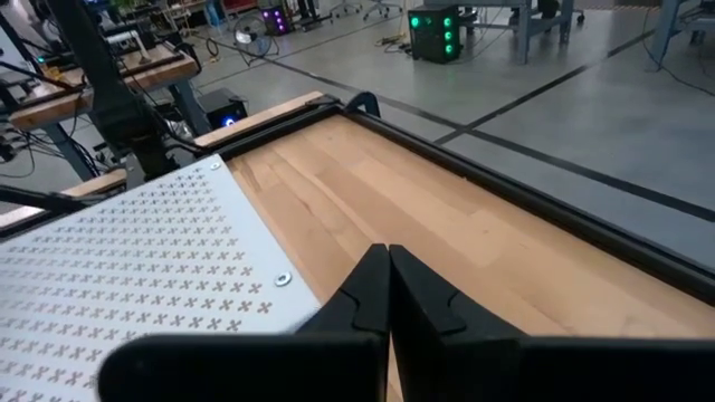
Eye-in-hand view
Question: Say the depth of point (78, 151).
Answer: 166.1 cm

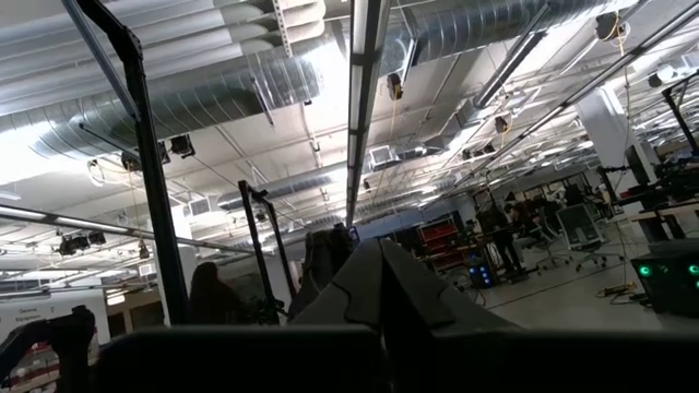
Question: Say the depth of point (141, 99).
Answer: 83.1 cm

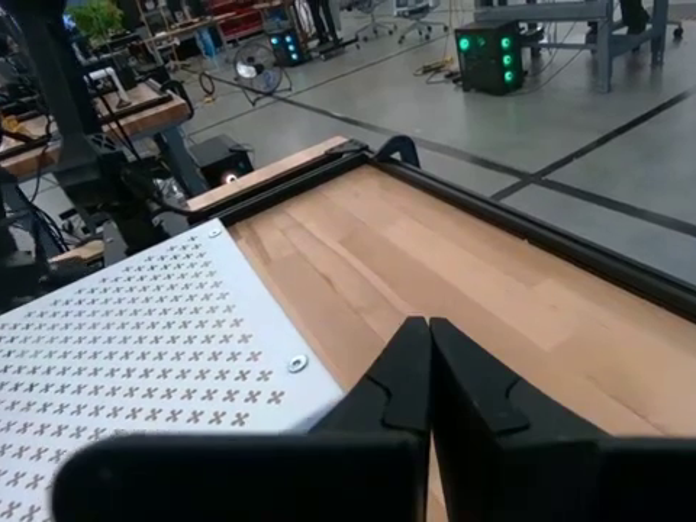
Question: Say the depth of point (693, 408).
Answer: 29.2 cm

